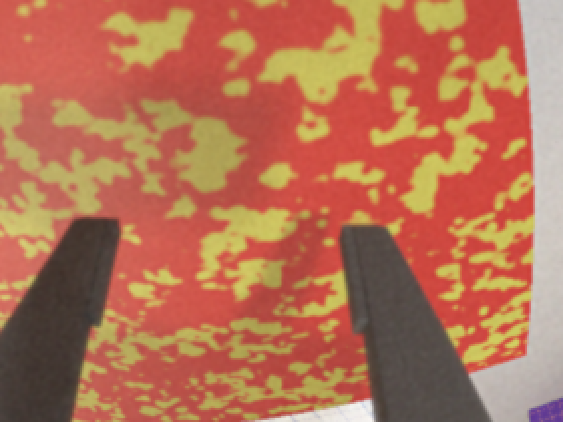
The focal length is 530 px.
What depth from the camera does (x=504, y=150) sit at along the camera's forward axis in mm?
108

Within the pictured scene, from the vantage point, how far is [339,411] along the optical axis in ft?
0.671

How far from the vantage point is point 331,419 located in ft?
0.691

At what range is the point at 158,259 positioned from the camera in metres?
0.127

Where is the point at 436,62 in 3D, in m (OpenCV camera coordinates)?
(0.029, -0.026, 0.092)

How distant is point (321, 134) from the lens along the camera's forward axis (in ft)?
0.334

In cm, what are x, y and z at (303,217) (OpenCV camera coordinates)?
(0.5, 0.2, 11.9)

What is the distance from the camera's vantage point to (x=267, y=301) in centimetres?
14.2

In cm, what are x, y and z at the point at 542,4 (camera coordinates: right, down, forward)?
(50.4, -36.3, 86.4)

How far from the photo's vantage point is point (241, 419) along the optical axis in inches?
8.05

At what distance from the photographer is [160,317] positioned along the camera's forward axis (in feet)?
0.480

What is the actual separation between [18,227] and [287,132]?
0.070 meters

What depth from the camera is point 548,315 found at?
5.510ft
